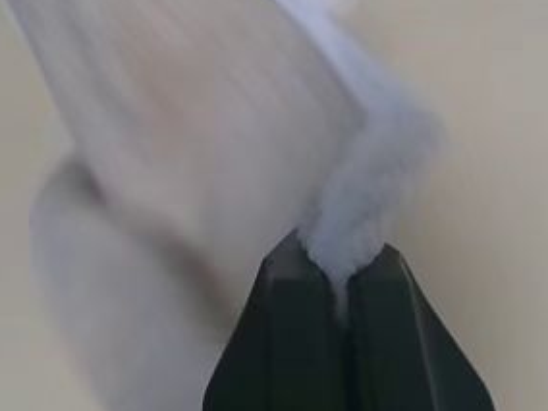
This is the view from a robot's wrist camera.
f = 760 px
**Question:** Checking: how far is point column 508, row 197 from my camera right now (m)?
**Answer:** 0.366 m

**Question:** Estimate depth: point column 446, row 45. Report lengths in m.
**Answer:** 0.416 m

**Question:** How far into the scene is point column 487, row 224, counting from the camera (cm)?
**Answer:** 36.3 cm

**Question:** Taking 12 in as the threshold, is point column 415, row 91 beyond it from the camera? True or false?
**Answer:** true

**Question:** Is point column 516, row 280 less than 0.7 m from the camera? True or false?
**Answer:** true

